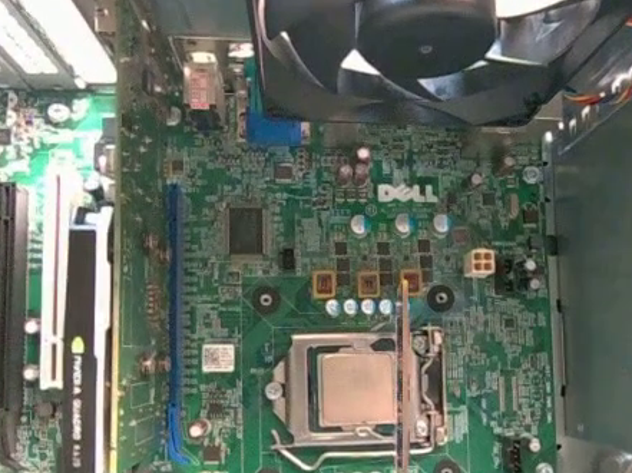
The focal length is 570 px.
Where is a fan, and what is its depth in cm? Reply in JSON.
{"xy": [473, 45], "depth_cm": 15.2}
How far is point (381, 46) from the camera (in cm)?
15.2
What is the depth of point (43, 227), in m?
0.225
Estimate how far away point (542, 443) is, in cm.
24.8
